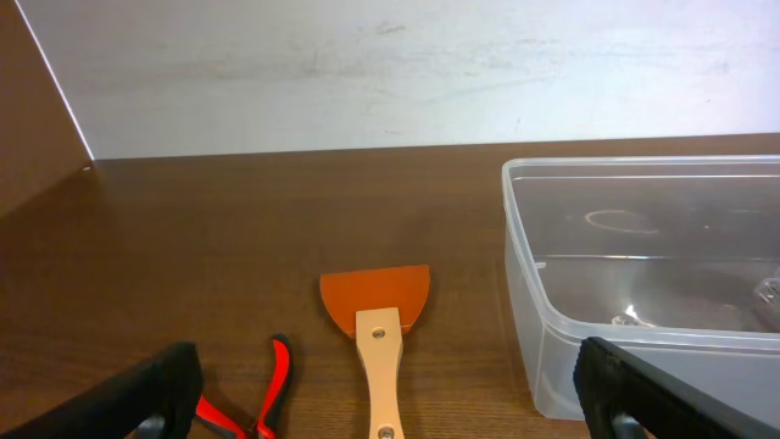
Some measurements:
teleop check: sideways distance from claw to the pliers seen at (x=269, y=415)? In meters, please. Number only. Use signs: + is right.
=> -0.077
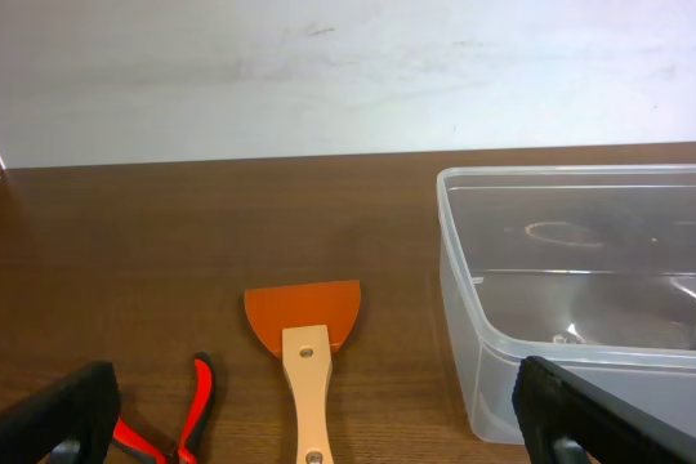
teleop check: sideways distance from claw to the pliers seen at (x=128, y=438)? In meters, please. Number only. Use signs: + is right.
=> -0.116
